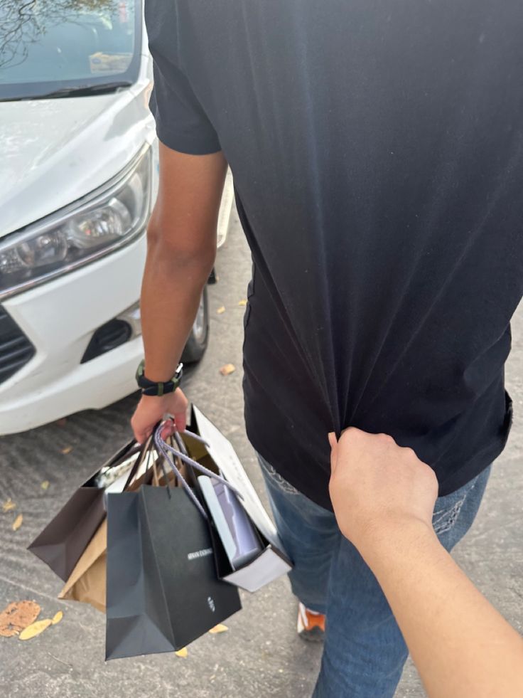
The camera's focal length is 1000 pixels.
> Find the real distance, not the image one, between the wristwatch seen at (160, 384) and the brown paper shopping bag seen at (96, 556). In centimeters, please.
30.2 cm.
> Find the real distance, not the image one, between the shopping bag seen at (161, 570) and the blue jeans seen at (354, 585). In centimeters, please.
30.3 cm.
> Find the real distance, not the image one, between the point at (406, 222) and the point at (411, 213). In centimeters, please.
1.2 cm.
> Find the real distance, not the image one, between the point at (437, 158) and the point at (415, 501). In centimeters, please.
40.5 cm.
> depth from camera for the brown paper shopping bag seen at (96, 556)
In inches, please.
64.6 in.
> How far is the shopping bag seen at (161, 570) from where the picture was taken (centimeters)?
155.7 cm.
